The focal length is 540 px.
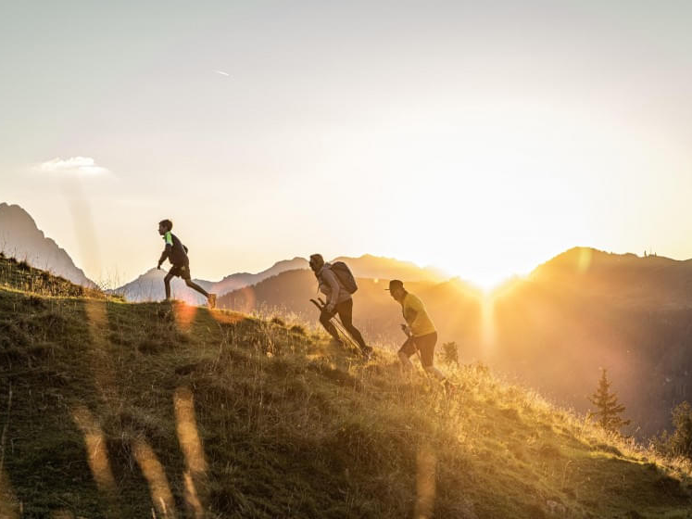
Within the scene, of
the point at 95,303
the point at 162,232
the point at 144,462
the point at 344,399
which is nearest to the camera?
the point at 144,462

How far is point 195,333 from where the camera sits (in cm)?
1235

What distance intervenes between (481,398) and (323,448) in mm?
6875

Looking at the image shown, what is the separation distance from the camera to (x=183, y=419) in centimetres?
803

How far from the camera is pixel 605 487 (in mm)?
10157

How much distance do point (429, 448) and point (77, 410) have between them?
5.46 metres

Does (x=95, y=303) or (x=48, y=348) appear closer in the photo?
(x=48, y=348)

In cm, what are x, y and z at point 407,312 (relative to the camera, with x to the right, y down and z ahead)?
(152, 133, 1336)

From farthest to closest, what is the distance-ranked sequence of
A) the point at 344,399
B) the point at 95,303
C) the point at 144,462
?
the point at 95,303 → the point at 344,399 → the point at 144,462

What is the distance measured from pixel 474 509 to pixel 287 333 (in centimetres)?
774

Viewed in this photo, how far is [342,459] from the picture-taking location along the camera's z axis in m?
8.04

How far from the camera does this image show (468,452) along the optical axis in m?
9.45

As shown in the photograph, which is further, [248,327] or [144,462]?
[248,327]

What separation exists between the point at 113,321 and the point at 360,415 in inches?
232

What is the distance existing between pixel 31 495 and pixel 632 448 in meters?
13.9

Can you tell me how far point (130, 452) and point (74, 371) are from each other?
2.55m

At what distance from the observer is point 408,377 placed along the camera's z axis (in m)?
12.6

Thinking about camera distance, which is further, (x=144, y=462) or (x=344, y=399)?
(x=344, y=399)

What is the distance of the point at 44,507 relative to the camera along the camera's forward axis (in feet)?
18.6

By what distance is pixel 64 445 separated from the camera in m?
6.72

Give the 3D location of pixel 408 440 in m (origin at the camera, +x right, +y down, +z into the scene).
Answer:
(1.03, 3.02, 8.95)

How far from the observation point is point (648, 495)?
10.2 metres

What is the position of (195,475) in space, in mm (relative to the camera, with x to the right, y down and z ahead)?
(-1900, 2726, 6777)
